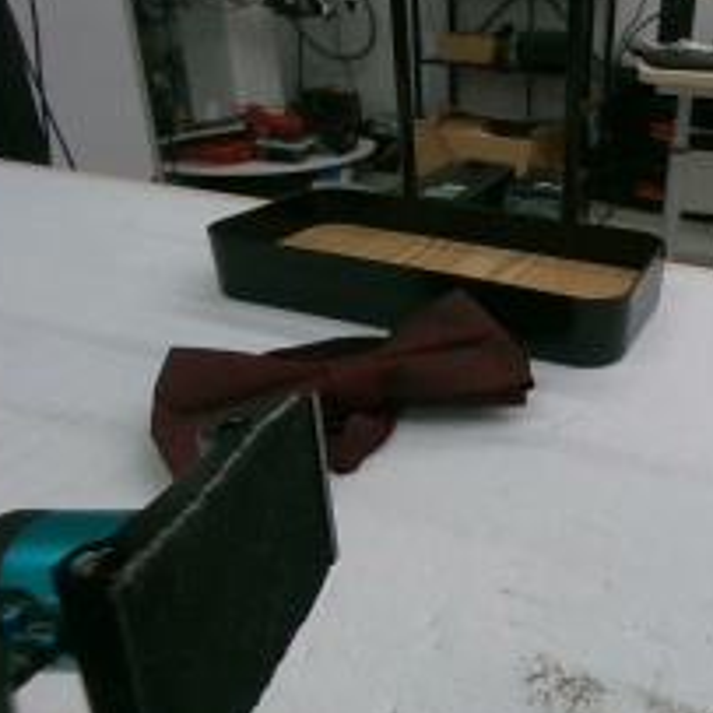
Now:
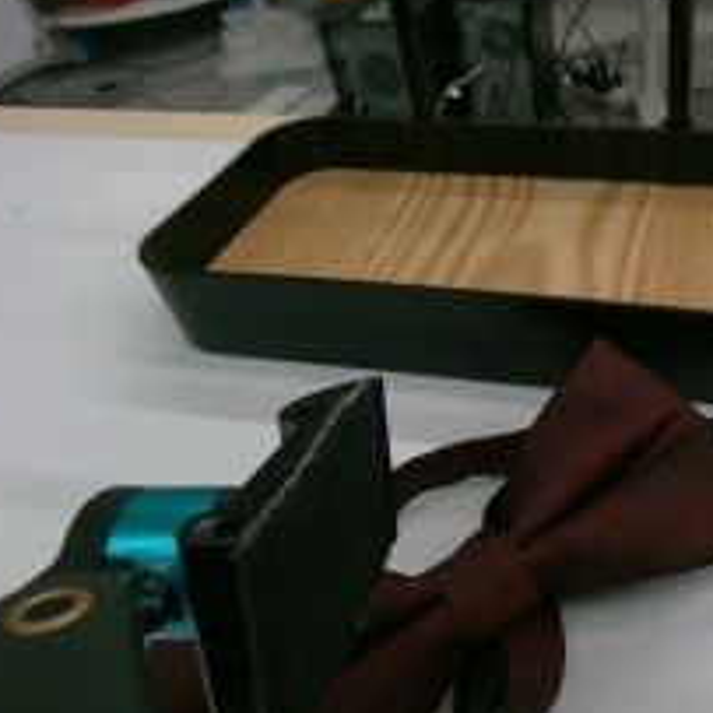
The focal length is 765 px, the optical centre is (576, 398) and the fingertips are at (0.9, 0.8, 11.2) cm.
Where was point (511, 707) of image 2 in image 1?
[346, 434]
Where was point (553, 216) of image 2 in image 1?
[477, 262]
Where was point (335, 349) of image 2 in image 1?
[310, 304]
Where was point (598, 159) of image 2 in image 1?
[516, 236]
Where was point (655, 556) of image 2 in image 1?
[450, 381]
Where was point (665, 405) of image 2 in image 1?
[488, 326]
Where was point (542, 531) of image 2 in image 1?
[392, 355]
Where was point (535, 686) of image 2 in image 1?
[364, 438]
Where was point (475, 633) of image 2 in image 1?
[340, 398]
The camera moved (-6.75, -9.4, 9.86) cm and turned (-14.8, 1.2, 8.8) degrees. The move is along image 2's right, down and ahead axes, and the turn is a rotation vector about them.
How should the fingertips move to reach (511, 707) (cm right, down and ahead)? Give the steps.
Match in image 1: (346, 434)
Lens distortion: small
Without the rotation = (346, 434) rotated by (14.8, -1.2, -8.8) degrees = (318, 272)
Disparity in y = 272 - 707 = -435 px
Pixels from centre = 272 - 398 = -126 px
Depth = (focal length * move down - pixels from centre * move ahead) / disparity = (765 * (-9.4) - (-126) * 9.86) / (-435) = (-7191 - (-1242.36)) / (-435) = -5948.64 / (-435) = 13.7 cm
Right of the camera = (x - centre x) * depth / focal length = (511 - 576) * 13.7 / 765 = -1.2 cm
Down from the camera = (y - centre y) * depth / focal length = (707 - 398) * 13.7 / 765 = 5.5 cm
Offset = (right, down, depth) - fingertips = (-1.2, 5.5, 13.7) - (0.9, 0.8, 11.2) = (-2.1, 4.7, 2.5) cm
Between the fingers? no
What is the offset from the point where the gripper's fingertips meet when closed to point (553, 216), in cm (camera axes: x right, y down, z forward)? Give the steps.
Match in image 1: (477, 262)
Lens distortion: small
Without the rotation = (477, 262) rotated by (14.8, -1.2, -8.8) degrees = (414, 64)
Disparity in y = 64 - 216 = -152 px
Pixels from centre = 64 - 398 = -334 px
Depth = (focal length * move down - pixels from centre * move ahead) / disparity = (765 * (-9.4) - (-334) * 9.86) / (-152) = (-7191 - (-3293.24)) / (-152) = -3897.76 / (-152) = 25.6 cm
Right of the camera = (x - centre x) * depth / focal length = (553 - 576) * 25.6 / 765 = -0.8 cm
Down from the camera = (y - centre y) * depth / focal length = (216 - 398) * 25.6 / 765 = -6.1 cm
Offset = (right, down, depth) - fingertips = (-0.8, -6.1, 25.6) - (0.9, 0.8, 11.2) = (-1.7, -6.9, 14.4) cm
Between the fingers? no
